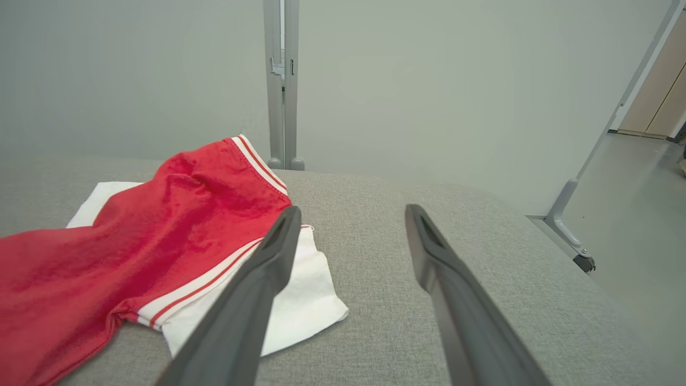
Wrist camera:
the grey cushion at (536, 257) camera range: 31.3 centimetres
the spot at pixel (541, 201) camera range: 91.4 centimetres
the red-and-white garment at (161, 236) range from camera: 20.9 centimetres
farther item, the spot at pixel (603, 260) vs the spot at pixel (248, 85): the spot at pixel (603, 260)
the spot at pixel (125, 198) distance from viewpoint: 21.7 centimetres
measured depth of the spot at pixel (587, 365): 20.1 centimetres
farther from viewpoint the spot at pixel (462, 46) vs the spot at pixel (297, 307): the spot at pixel (462, 46)
